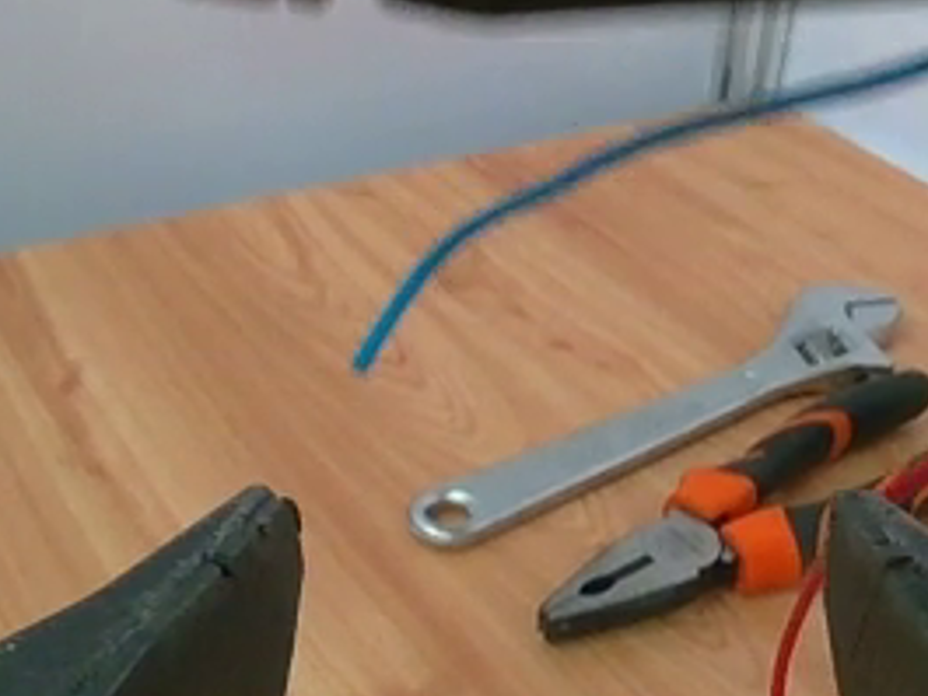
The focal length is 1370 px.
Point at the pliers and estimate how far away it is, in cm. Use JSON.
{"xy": [712, 540], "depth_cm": 43.8}
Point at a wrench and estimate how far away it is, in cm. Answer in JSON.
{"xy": [831, 341], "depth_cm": 55.8}
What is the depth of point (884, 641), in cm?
12.2
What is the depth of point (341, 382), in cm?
52.5
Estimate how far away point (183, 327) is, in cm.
55.1
